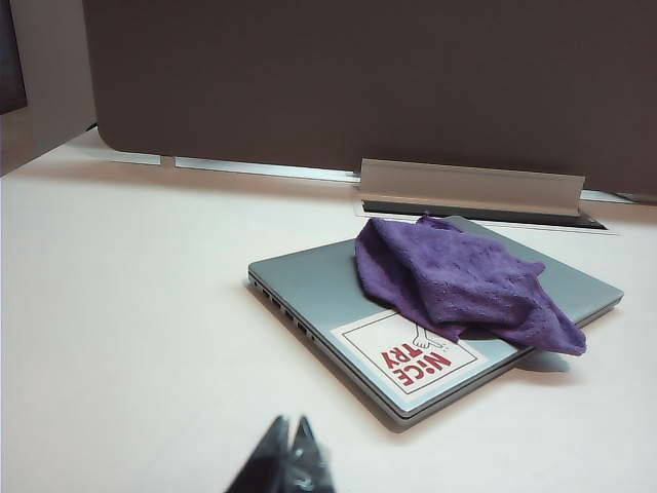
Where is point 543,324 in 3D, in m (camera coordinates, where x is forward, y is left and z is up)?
(0.380, -0.168, -0.062)

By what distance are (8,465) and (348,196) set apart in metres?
0.55

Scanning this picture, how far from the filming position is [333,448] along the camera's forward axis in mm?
298

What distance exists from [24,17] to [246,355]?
4.198 ft

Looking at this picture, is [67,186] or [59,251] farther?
[67,186]

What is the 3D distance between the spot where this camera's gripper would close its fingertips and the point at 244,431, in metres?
0.23

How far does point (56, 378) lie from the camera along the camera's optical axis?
329 millimetres

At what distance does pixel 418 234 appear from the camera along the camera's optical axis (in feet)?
1.56

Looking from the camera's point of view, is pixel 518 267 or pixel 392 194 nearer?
pixel 518 267

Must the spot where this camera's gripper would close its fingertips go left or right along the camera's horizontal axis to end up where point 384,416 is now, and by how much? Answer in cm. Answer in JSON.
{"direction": "right", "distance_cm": 4.2}

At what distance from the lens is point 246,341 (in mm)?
385

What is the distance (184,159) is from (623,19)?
2.322 feet

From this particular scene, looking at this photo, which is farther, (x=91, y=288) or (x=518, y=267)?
(x=518, y=267)

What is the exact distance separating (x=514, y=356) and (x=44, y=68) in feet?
4.49

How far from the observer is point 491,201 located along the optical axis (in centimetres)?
77.6

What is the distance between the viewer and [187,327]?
39.5 cm

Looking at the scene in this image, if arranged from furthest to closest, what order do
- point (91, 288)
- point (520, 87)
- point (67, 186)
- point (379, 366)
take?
point (520, 87) → point (67, 186) → point (91, 288) → point (379, 366)

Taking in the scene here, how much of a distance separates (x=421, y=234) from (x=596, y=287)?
0.20 metres

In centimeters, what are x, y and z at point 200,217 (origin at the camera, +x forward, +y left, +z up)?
(60.6, 17.8, 4.0)

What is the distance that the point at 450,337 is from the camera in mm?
381

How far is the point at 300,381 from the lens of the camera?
0.35m

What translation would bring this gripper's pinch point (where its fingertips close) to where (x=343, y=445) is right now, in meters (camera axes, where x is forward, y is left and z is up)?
(0.206, -0.013, -0.089)

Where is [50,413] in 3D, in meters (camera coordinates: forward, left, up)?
(0.301, 0.184, -0.107)

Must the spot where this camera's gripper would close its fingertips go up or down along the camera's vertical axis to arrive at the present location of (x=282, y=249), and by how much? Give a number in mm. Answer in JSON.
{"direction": "up", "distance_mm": 36}

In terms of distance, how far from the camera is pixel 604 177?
31.52 inches

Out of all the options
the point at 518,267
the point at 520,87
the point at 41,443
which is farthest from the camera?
the point at 520,87

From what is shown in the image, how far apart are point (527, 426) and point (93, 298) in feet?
1.22
